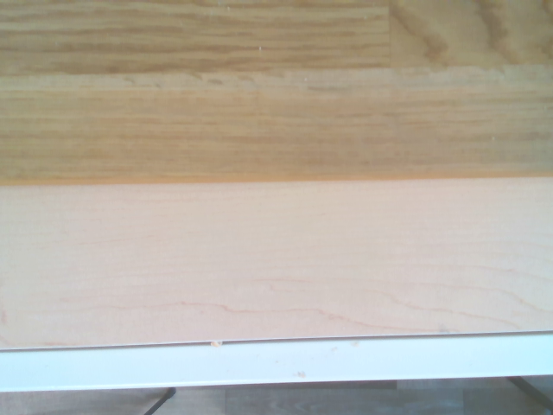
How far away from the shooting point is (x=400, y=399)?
2.188ft

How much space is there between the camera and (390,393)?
0.670 m
